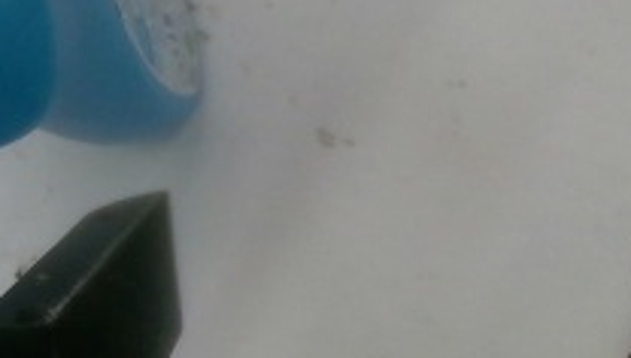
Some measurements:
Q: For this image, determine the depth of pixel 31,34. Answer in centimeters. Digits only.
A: 13.0
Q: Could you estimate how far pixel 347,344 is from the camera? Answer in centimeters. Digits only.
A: 28.6
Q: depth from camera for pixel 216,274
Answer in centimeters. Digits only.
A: 28.5
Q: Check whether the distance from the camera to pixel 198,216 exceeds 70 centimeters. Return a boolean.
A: False
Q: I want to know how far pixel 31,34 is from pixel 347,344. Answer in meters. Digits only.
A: 0.197
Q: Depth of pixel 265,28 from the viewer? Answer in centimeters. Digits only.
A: 27.4
